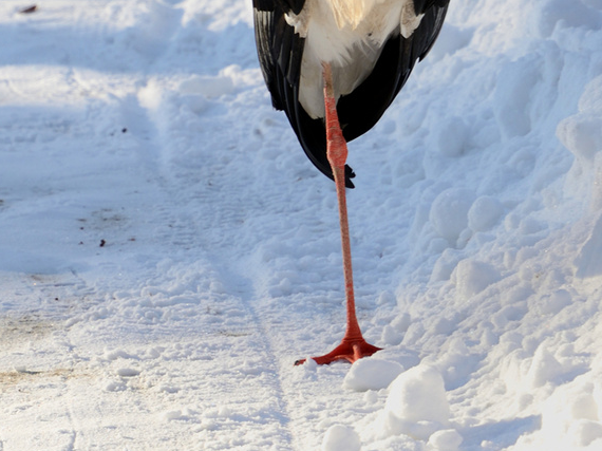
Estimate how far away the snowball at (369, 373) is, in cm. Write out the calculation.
Opposite edges: (345, 376), (403, 370)
Actual size ~ 13.4 cm
Apparent size = sqrt((403 - 345)**2 + (376 - 370)**2) = 58 px
Focal length ~ 2900 px
Depth = focal length * actual size / apparent size = 2900 * 13.4 / 58 = 670.0 cm
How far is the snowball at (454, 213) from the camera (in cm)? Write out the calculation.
Opposite edges: (462, 189), (438, 236)
Actual size ~ 14.4 cm
Apparent size = sqrt((462 - 438)**2 + (236 - 189)**2) = 53 px
Depth = focal length * actual size / apparent size = 2900 * 14.4 / 53 = 787.9 cm
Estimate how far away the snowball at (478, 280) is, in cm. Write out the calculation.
Opposite edges: (454, 299), (497, 271)
Actual size ~ 12.9 cm
Apparent size = sqrt((497 - 454)**2 + (299 - 271)**2) = 51 px
Depth = focal length * actual size / apparent size = 2900 * 12.9 / 51 = 733.5 cm
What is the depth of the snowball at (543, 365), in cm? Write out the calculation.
Opposite edges: (528, 384), (558, 361)
Actual size ~ 8.3 cm
Apparent size = sqrt((558 - 528)**2 + (384 - 361)**2) = 38 px
Depth = focal length * actual size / apparent size = 2900 * 8.3 / 38 = 633.4 cm
